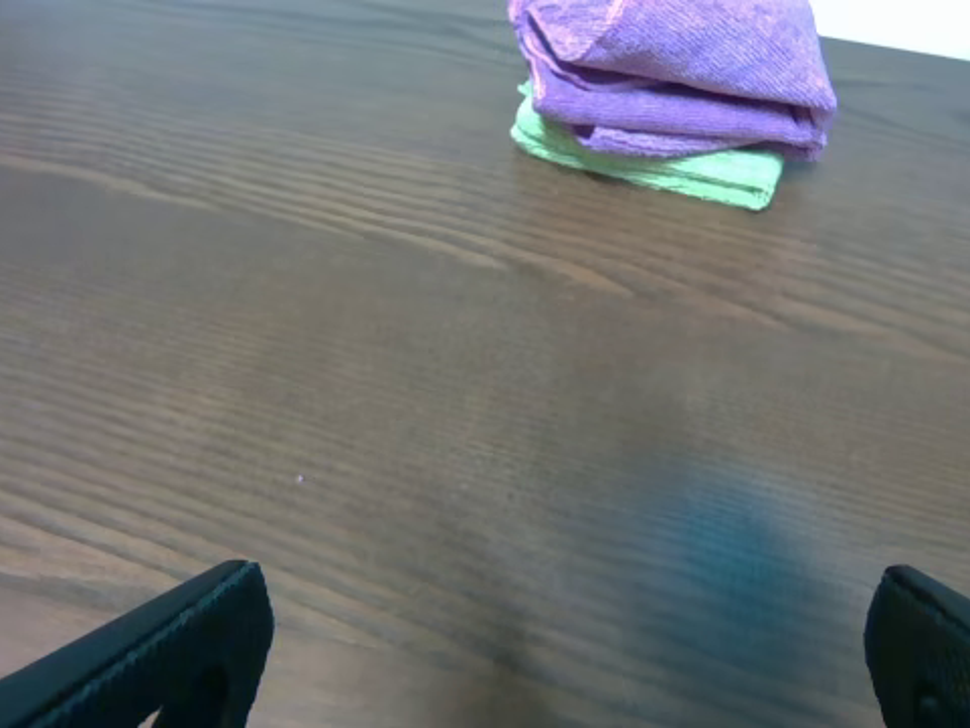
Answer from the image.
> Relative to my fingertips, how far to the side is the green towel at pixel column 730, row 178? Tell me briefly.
That's 0.090m to the right.
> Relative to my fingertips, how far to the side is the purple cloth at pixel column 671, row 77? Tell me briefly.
That's 0.052m to the right.
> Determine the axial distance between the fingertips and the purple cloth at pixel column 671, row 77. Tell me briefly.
Still 0.273m.
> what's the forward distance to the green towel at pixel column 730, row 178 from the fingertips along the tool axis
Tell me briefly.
Looks like 0.292m.
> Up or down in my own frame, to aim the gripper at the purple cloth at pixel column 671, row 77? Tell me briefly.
Move up.
